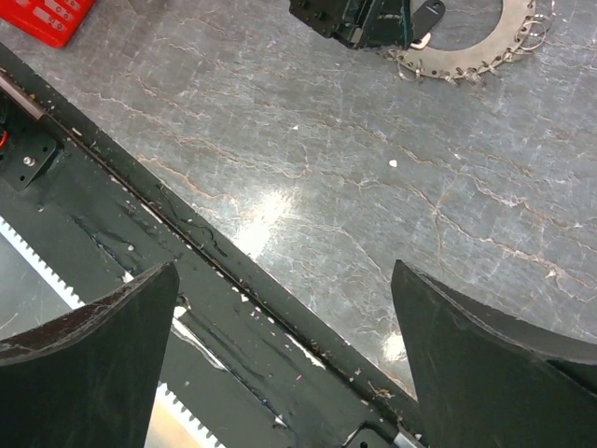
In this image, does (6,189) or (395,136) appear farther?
(6,189)

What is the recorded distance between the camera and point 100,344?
0.088m

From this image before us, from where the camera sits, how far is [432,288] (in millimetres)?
115

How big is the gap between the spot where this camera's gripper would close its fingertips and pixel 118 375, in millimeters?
67

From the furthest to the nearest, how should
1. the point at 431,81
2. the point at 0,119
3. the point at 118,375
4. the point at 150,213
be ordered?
the point at 0,119 > the point at 150,213 > the point at 431,81 > the point at 118,375

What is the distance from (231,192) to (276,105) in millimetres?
97

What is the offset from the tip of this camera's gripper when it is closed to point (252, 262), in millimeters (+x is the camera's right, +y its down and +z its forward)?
(-38, 18, 229)

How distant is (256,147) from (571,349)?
34.6 cm

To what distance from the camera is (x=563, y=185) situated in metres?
0.338

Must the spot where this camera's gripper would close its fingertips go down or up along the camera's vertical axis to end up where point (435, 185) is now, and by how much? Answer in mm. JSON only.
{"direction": "up", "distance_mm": 52}

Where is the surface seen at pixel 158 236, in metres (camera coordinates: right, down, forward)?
(-0.140, 0.013, 0.395)

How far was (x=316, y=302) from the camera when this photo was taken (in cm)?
35.9

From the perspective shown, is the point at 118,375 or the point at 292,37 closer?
the point at 118,375

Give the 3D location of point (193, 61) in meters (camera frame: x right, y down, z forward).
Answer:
(-0.110, -0.171, 0.418)

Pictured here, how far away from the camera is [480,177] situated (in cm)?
35.0

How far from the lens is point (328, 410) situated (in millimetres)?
343

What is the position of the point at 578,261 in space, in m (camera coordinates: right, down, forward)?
(0.226, 0.031, 0.327)

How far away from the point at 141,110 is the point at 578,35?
1.374 feet

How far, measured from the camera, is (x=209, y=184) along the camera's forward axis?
394 mm

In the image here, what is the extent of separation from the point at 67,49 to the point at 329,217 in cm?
36.0

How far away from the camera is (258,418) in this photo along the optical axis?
34.9cm

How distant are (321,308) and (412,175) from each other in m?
0.144

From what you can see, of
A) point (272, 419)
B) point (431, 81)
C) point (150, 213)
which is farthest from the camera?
point (150, 213)

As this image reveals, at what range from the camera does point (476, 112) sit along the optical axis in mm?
359

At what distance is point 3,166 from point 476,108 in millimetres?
488

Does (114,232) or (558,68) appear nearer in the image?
(558,68)

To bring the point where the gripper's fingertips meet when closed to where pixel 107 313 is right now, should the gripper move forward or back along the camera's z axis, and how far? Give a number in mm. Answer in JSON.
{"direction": "back", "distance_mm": 53}
